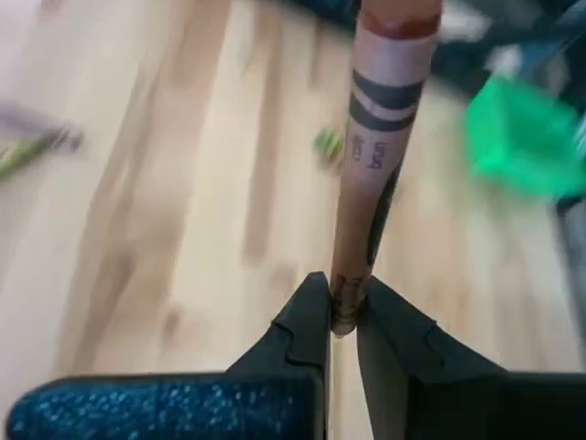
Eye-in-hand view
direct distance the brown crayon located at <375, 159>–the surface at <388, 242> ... 30.9 centimeters.
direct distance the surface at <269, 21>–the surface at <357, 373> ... 33.5 centimeters.
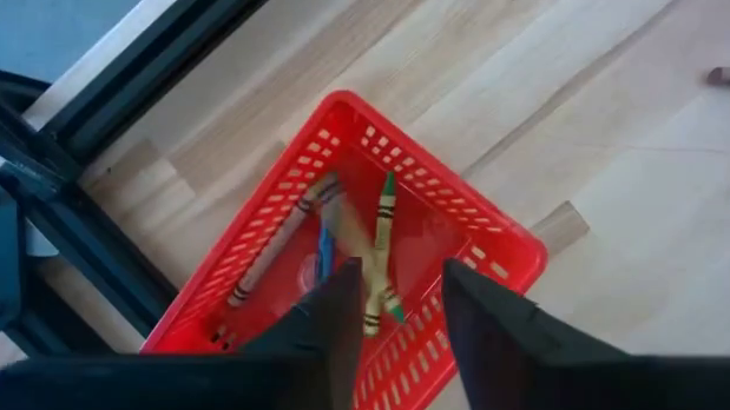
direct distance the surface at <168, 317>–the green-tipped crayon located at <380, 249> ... 10.5 centimeters.
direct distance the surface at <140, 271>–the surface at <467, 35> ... 21.7 centimeters.
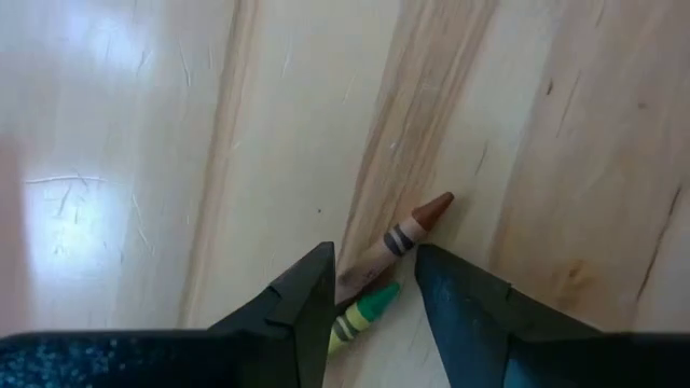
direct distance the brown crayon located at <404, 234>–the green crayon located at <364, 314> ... 2.7 centimeters.
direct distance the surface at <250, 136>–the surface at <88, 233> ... 8.5 centimeters.
